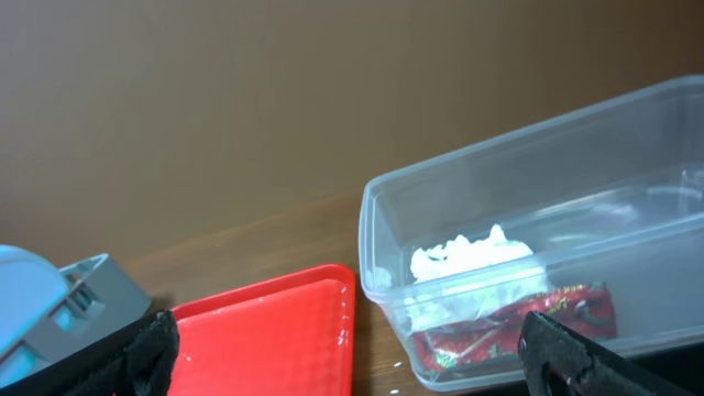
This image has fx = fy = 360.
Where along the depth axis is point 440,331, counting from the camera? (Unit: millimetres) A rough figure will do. 240 millimetres.
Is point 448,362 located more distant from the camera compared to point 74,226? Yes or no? No.
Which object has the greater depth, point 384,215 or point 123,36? Point 123,36.
